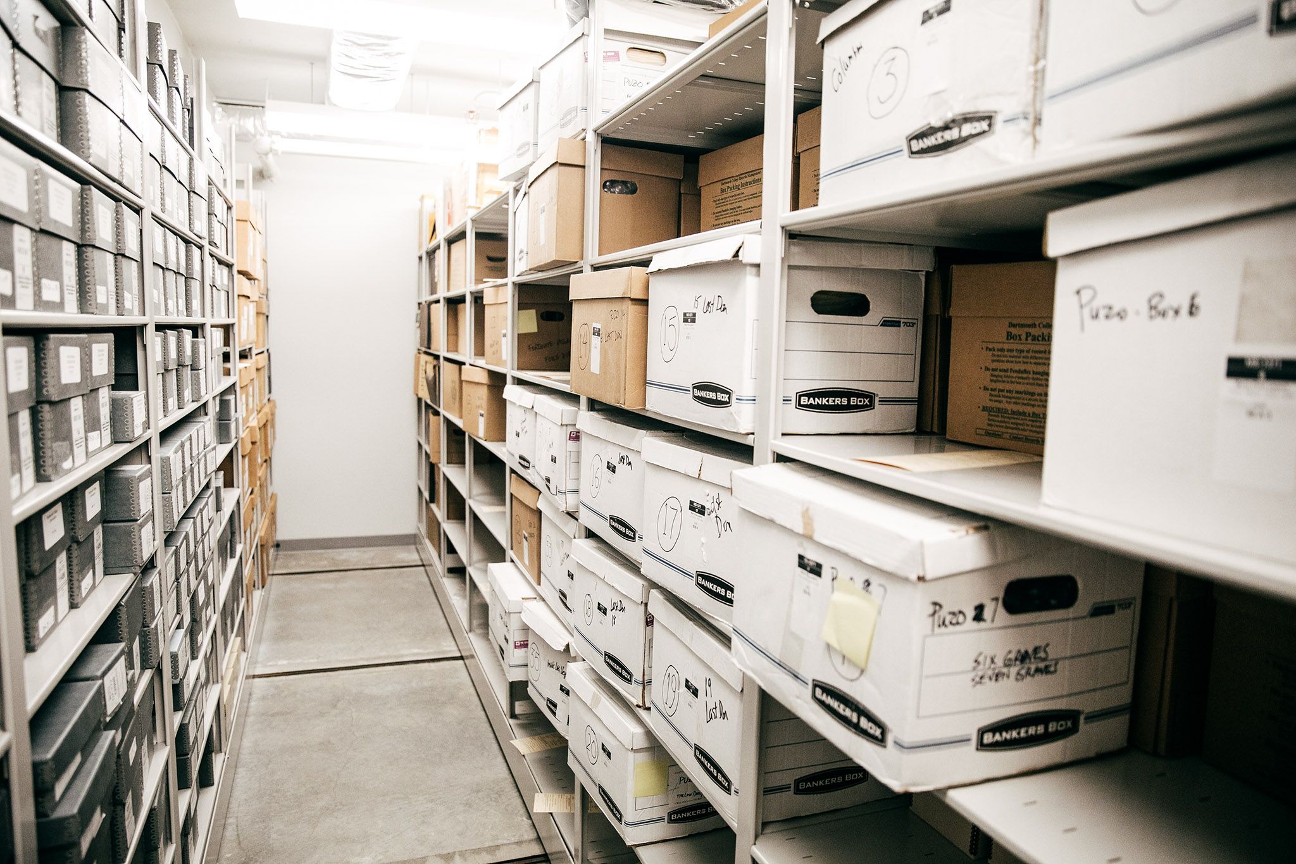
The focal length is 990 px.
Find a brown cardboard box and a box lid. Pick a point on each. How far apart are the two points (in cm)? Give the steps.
Brown cardboard box: at (1001, 354), depth ~ 145.5 cm
Box lid: at (879, 523), depth ~ 117.8 cm
Gap across the image ~ 33.2 cm
Depth gap = 145.5 - 117.8 = 27.7 cm
Total distance = sqrt(gap across the image**2 + depth gap**2) = sqrt(33.2**2 + 27.7**2) = 43.2 cm
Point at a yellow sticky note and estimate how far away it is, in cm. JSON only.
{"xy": [850, 622], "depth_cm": 121.7}
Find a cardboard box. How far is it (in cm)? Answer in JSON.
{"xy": [931, 631], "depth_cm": 113.0}
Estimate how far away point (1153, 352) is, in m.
0.925
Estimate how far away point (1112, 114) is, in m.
0.942
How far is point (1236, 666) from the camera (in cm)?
125.2
